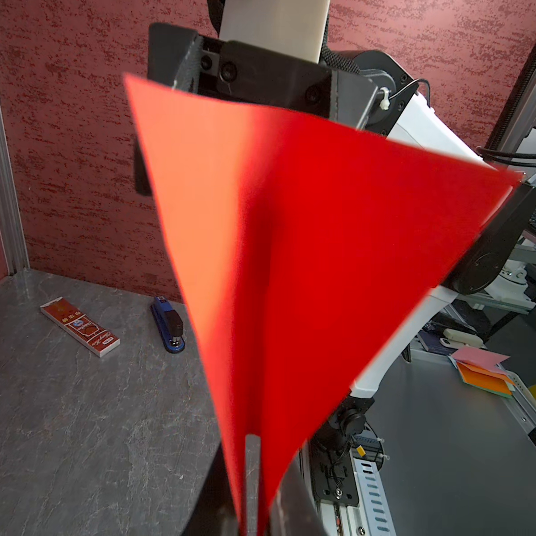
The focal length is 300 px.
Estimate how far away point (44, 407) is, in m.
0.496
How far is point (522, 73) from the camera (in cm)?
55.0
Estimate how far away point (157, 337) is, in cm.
67.1
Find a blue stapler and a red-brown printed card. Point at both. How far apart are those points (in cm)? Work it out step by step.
Blue stapler: at (169, 324), depth ≈ 64.7 cm
Red-brown printed card: at (81, 327), depth ≈ 63.6 cm
Difference across the image ≈ 18.3 cm
Depth difference = 64.7 − 63.6 = 1.1 cm
Total distance = √(difference across the image² + depth difference²) = √(18.3² + 1.1²) = 18.3 cm
